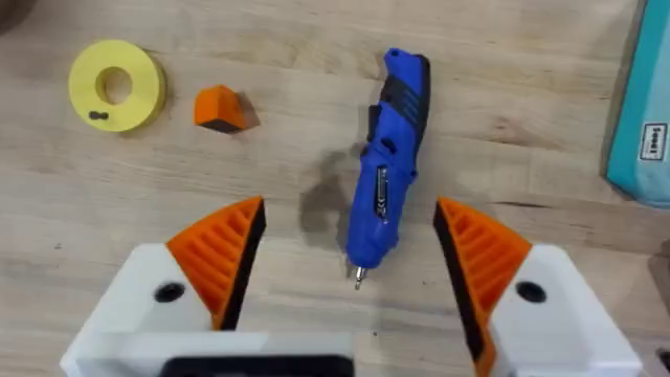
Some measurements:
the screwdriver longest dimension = 201 mm
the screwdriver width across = 54 mm
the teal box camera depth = 351 mm
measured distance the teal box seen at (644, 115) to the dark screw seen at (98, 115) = 510 mm
